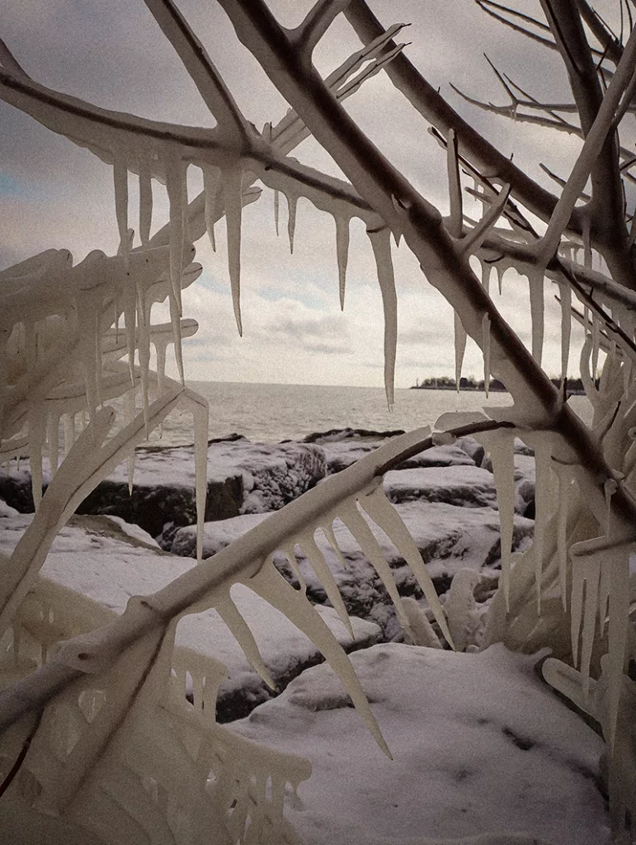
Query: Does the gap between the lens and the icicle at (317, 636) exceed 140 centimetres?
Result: no
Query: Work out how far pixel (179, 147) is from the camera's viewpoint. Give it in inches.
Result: ~28.8 inches
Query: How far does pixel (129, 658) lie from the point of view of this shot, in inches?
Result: ~30.1 inches
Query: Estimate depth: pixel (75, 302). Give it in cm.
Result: ~82.1 centimetres
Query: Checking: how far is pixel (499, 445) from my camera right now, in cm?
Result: ~82.4 centimetres
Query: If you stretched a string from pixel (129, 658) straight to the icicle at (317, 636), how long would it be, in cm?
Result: ~21.2 centimetres
